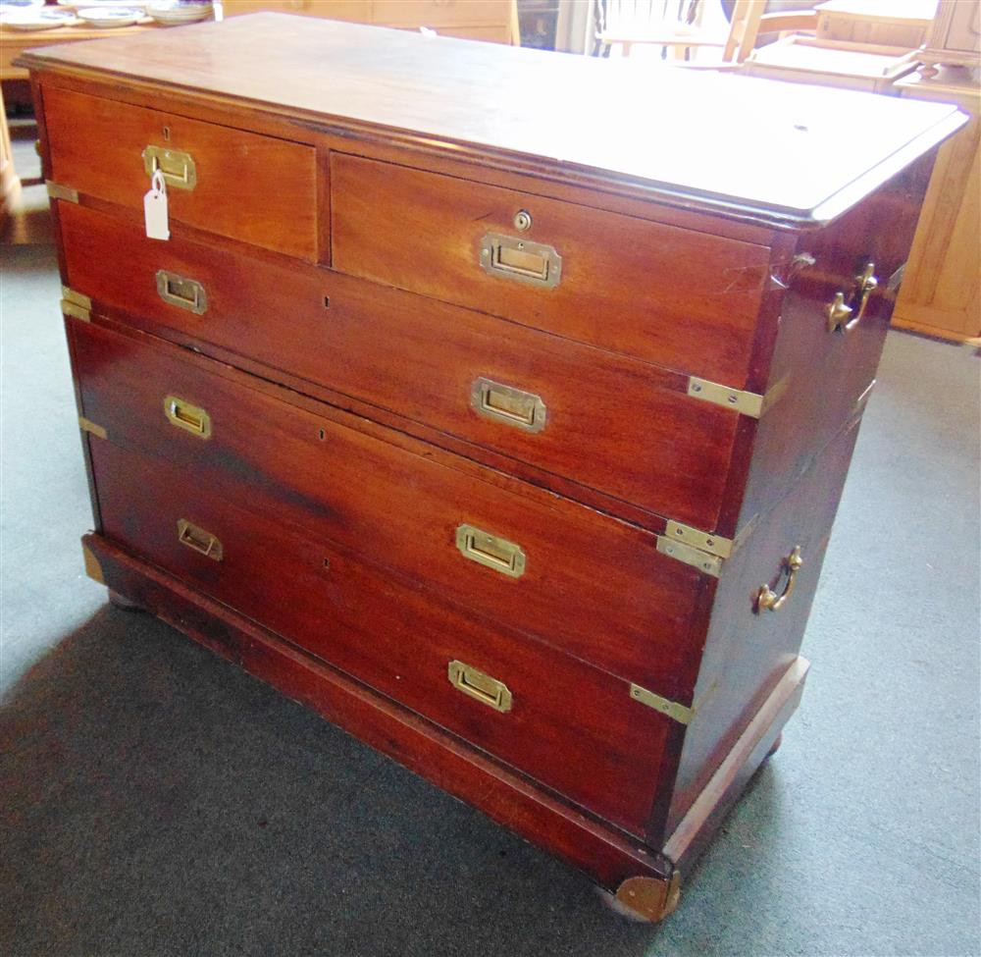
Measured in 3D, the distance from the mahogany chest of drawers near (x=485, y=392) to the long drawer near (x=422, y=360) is 9.4 cm.
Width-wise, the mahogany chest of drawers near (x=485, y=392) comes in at 93.4 cm.
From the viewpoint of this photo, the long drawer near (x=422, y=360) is 190.0 cm away.
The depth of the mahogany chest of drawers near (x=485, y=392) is 186.1 cm.
